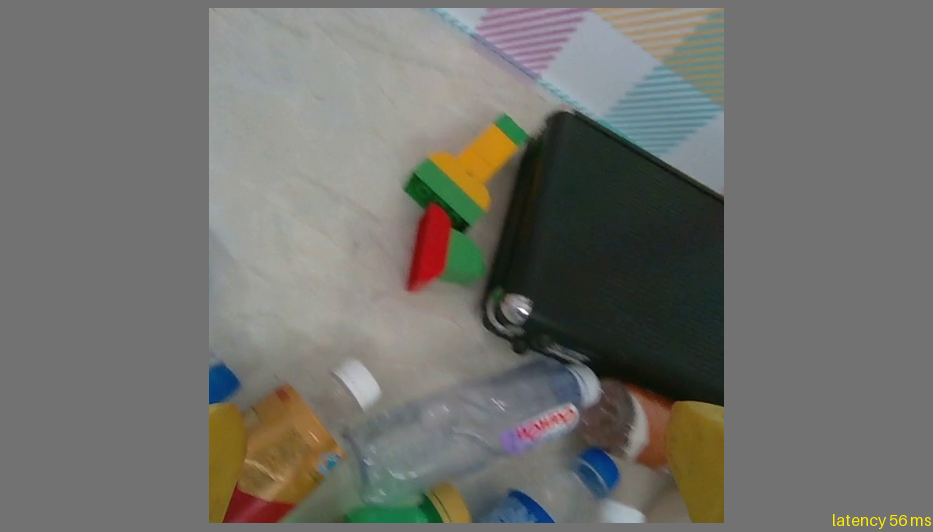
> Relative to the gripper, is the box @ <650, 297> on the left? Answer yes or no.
No.
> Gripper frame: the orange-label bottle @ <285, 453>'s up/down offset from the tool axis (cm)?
11.0 down
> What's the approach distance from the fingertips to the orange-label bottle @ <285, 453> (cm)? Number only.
8.5
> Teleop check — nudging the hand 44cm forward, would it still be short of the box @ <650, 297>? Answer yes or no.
No.
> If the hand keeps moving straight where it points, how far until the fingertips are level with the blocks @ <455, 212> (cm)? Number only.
24.7
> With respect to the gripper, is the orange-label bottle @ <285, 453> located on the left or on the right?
left
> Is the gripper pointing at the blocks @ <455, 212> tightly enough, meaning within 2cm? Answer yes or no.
No.
